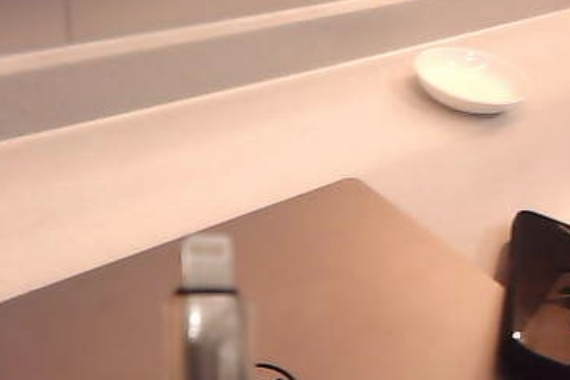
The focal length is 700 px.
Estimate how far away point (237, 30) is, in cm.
55.0
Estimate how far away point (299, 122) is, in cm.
55.3
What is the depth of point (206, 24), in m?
0.545
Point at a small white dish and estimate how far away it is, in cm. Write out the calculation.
Location: (469, 80)
Edge pixels: (414, 69), (524, 91)
Apparent span = sqrt((524 - 414)^2 + (91 - 69)^2) = 112 px
Real span ≈ 9.9 cm
Depth = focal length * real span / apparent span = 700 * 9.9 / 112 = 61.9 cm
